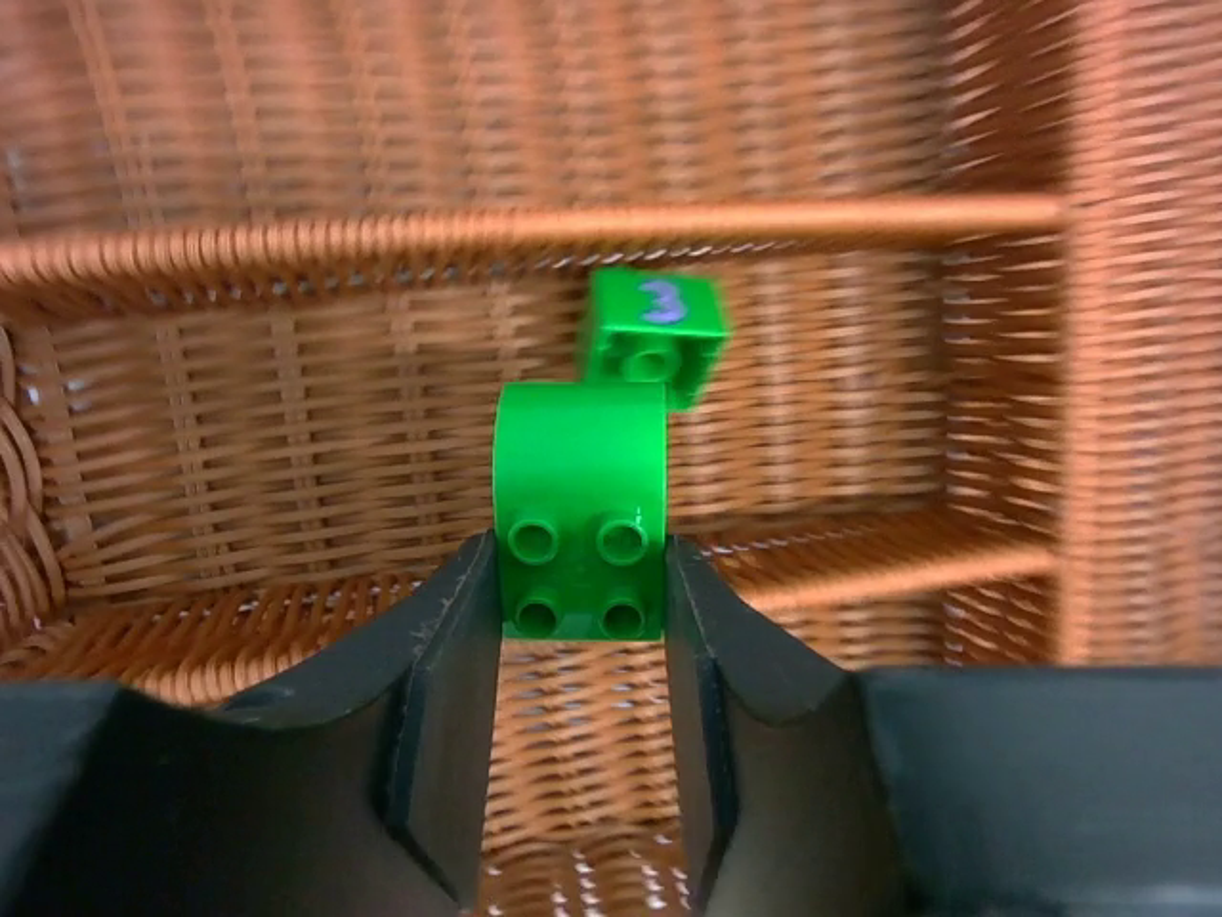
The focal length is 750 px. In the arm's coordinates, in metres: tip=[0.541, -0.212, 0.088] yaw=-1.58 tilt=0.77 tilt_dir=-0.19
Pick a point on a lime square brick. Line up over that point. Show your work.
Lime square brick: at (659, 329)
Going straight down, the gripper lands at: (584, 552)
Gap right in the picture ≈ 0.022 m
Gap up in the picture ≈ 0.045 m
Picture right, in the arm's axes = (cos(yaw), sin(yaw)) = (cos(-1.58), sin(-1.58)) = (-0.009, -1.000)
Picture up, in the arm's axes = (-sin(yaw), cos(yaw)) = (1.000, -0.009)
Move = gap right × picture right + gap up × picture up = 0.022 × (-0.009, -1.000) + 0.045 × (1.000, -0.009) = (0.045, -0.022) m
Goal = tip + move = (0.541, -0.212) + (0.045, -0.022) = (0.586, -0.234) m
Distance to move = √(0.045² + (-0.022)²) = 0.050 m
Lined up to begin with (within 0.02 m)? 0.050 ≥ 0.02, so no
